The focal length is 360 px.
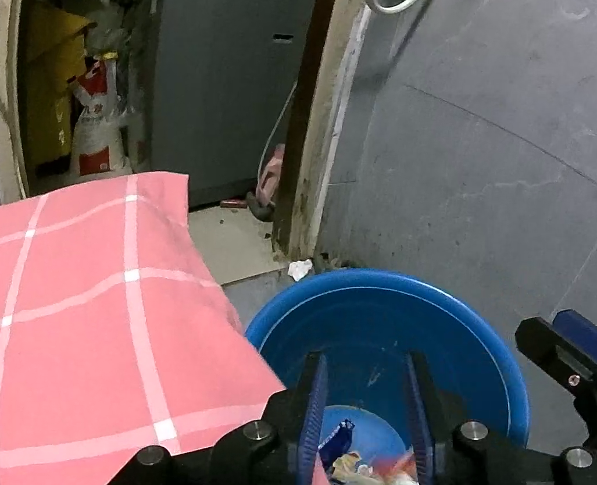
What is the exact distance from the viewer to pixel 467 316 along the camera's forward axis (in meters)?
0.341

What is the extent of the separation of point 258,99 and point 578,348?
1.123m

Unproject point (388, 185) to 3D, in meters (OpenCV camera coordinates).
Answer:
(0.215, -0.142, 0.846)

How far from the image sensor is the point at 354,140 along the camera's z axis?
2.861 feet

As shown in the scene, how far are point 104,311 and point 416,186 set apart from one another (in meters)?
0.712

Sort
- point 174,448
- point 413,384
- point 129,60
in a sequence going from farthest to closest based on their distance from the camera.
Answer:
point 129,60
point 174,448
point 413,384

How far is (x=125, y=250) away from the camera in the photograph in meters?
0.228

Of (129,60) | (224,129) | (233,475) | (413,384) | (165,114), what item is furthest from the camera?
(129,60)

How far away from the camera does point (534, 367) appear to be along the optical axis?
0.555 m

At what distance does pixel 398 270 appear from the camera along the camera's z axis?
2.837 feet

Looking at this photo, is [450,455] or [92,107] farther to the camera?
[92,107]

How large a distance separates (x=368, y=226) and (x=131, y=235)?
2.501 ft

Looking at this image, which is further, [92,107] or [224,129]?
[92,107]

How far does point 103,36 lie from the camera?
3.814 feet

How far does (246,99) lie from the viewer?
1.060 meters

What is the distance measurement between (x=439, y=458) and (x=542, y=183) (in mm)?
602

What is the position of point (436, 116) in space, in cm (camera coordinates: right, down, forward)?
(27.9, -27.1, 67.8)

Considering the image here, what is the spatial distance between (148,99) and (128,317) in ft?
3.149

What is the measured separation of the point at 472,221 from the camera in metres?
0.648

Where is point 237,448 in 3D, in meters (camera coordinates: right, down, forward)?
(-0.016, 0.046, 0.070)

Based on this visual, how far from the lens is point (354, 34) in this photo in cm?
69.4

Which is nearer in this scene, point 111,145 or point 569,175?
point 569,175

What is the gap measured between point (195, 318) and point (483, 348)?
28.4 cm
